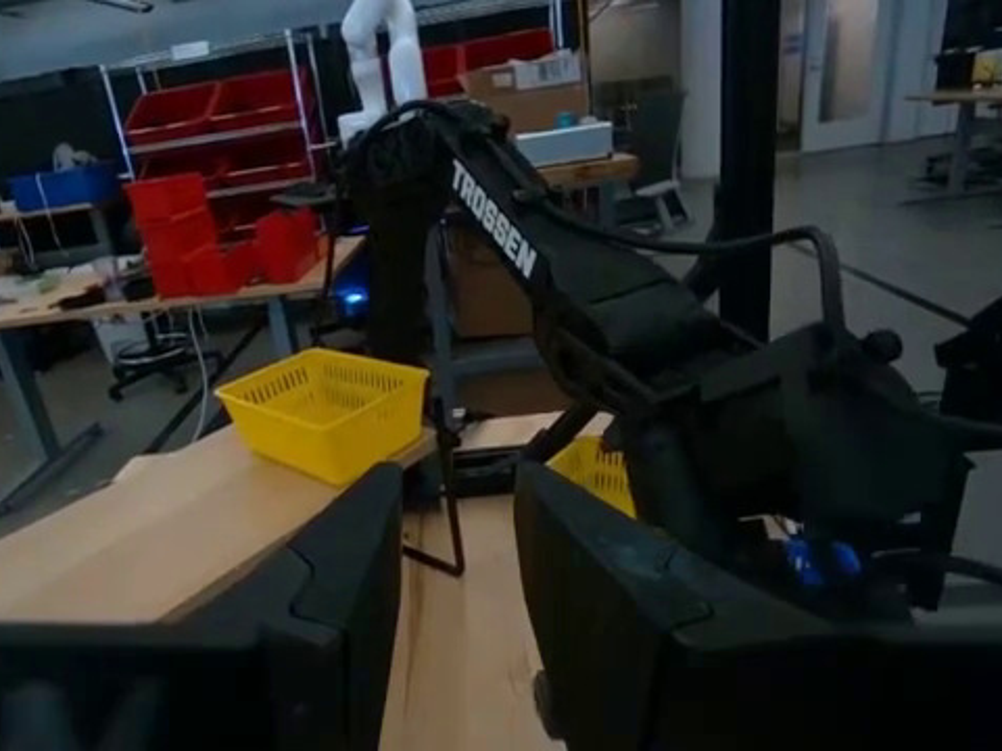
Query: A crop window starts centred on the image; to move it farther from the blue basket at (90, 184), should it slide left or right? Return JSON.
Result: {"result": "right"}
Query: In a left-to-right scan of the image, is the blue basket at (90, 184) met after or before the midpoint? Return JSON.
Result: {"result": "before"}
